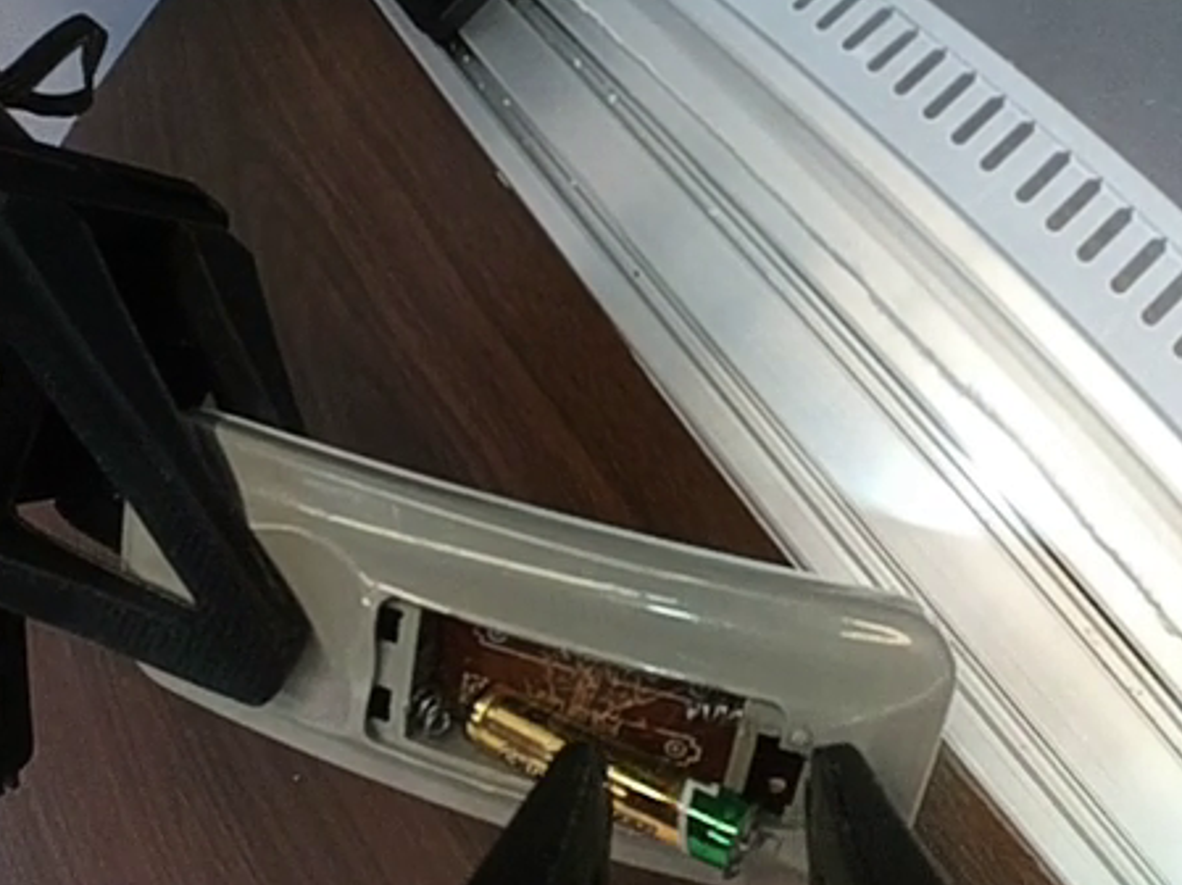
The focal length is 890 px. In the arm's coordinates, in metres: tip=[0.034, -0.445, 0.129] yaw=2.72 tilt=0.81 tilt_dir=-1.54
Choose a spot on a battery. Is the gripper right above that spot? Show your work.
Battery: pixel (696, 817)
Going straight down, the gripper lands at: (753, 760)
Gap right in the image ≈ -0.007 m
Gap up in the image ≈ -0.007 m
Image right, in the arm's axes = (cos(yaw), sin(yaw)) = (cos(2.72), sin(2.72)) = (-0.912, 0.409)
Image up, in the arm's axes = (-sin(yaw), cos(yaw)) = (-0.409, -0.912)
Move = gap right · image right + gap up · image up = -0.007 · (-0.912, 0.409) + (-0.007) · (-0.409, -0.912) = (0.009, 0.004) m
Target = tip + move = (0.034, -0.445) + (0.009, 0.004) = (0.043, -0.441) m
Length of the move = √(0.009² + 0.004²) = 0.010 m
Lined up (within 0.02 m)? 0.010 < 0.02, so yes
